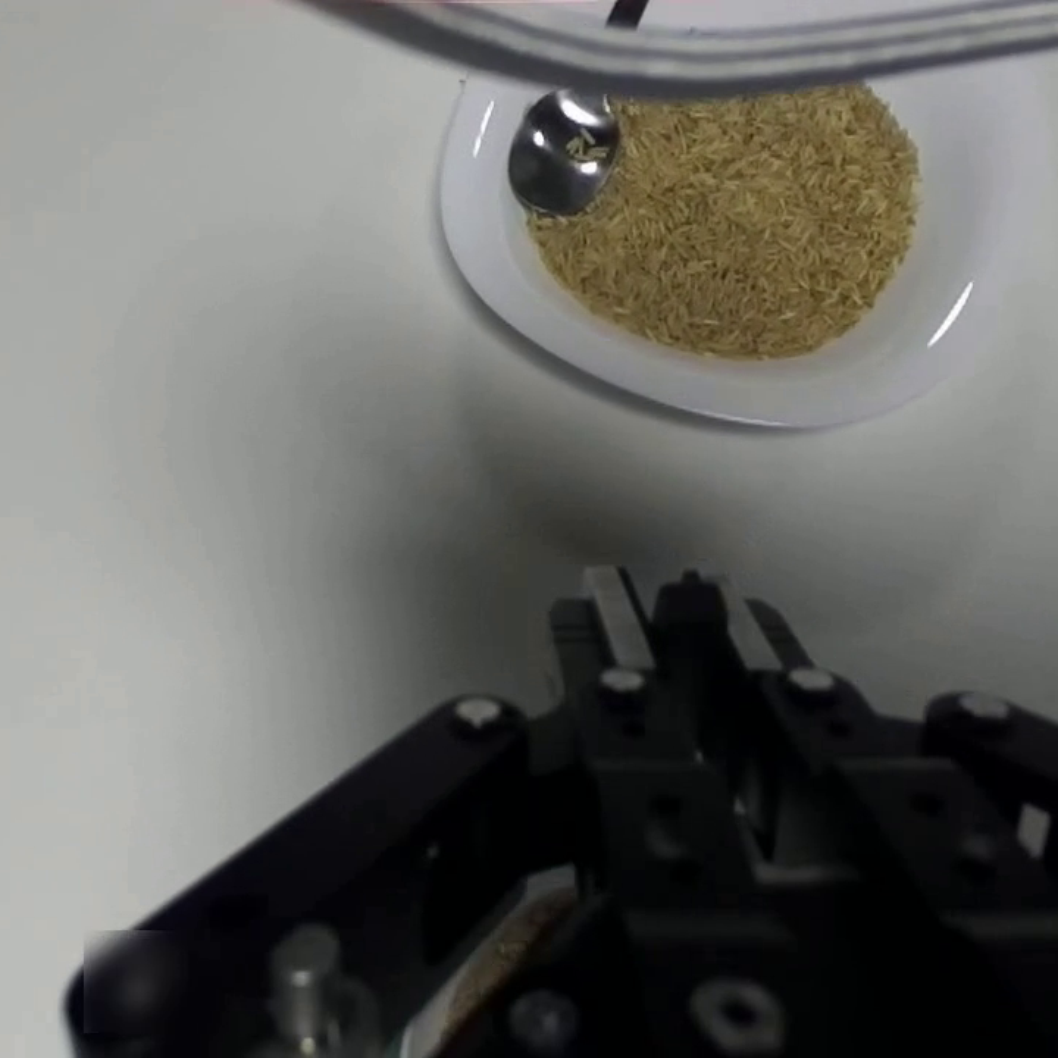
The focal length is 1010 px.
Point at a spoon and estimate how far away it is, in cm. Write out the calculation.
Pixel: (562, 156)
Edge pixels: (516, 134), (609, 168)
Apparent size = √((609 - 516)² + (168 - 134)²) = 99 px
Actual size ≈ 3.9 cm
Depth = focal length × actual size / apparent size = 1010 × 3.9 / 99 = 39.8 cm
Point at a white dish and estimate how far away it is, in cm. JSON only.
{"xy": [967, 112], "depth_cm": 38.7}
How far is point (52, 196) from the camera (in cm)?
42.1
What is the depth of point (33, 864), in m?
0.345
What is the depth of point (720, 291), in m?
0.381
